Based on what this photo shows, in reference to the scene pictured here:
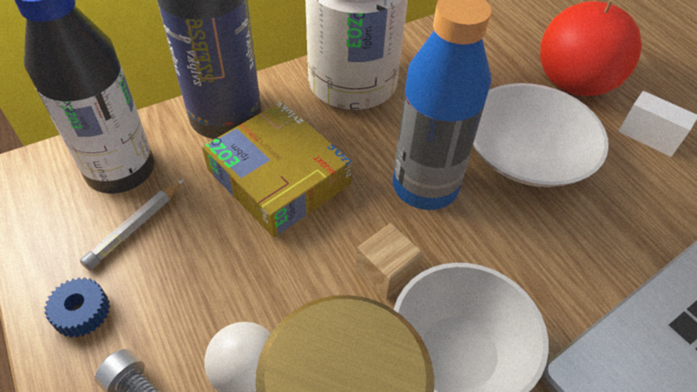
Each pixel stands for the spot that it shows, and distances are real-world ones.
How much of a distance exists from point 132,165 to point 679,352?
1.246 ft

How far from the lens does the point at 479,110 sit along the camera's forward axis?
354 mm

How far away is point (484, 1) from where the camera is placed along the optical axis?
1.053 ft

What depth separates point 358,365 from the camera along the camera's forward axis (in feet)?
0.777

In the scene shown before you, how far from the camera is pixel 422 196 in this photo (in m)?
0.411

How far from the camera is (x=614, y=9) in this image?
1.512 ft

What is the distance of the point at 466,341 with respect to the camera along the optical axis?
0.357 m

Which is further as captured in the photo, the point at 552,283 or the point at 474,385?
the point at 552,283

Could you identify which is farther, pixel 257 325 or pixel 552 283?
pixel 552 283

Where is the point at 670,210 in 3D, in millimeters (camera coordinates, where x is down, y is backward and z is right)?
(11, -429, 240)

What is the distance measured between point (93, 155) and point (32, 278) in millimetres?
91

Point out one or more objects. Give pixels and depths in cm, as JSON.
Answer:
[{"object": "bottle", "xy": [443, 106], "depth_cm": 34.2}, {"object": "gear", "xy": [79, 316], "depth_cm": 35.0}, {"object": "bowl", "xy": [540, 135], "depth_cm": 46.7}, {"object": "cube", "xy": [388, 260], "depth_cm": 36.0}]

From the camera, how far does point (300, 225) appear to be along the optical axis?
41.2 centimetres

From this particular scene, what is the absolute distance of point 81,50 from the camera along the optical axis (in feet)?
1.105

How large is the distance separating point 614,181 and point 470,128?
0.156m

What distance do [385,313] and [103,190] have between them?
10.45 inches

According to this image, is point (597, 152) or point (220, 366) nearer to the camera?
point (220, 366)

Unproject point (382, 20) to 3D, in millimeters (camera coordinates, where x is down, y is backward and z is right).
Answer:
(-126, -413, 24)
